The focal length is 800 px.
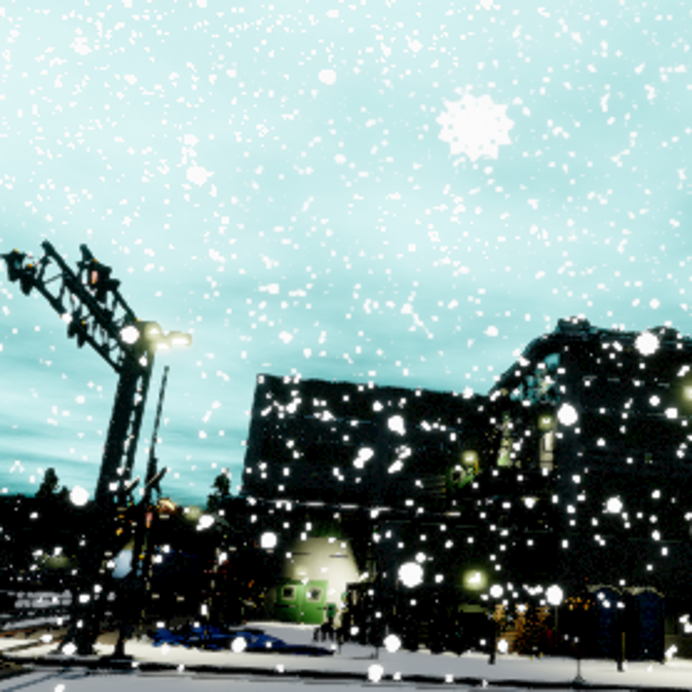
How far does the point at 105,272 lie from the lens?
59.8 feet

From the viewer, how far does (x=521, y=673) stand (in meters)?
23.1

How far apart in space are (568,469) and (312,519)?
66.2 feet

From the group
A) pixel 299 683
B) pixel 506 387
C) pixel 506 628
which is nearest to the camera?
pixel 299 683

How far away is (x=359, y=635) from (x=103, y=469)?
15883mm

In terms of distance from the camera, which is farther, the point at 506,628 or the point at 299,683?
the point at 506,628

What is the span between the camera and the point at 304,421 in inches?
2095

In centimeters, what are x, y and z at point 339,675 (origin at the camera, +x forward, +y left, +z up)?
(2114, -4, -858)

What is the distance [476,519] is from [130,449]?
22.9m

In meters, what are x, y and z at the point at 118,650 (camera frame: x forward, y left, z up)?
(21.63, 5.51, -7.79)

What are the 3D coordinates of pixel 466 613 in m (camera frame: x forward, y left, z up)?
(33.23, -5.29, -11.29)

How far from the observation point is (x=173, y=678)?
67.6 ft

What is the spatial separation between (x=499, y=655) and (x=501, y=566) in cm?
424

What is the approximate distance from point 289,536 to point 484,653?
66.7 feet

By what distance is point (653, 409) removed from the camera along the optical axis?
3728 cm

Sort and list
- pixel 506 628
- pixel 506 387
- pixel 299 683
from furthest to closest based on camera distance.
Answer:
pixel 506 387 > pixel 506 628 > pixel 299 683

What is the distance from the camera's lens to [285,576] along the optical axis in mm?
50367

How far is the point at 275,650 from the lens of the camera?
2564cm

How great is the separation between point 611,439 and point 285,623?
2375 cm

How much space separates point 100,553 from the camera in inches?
925

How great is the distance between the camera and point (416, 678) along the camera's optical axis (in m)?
21.1
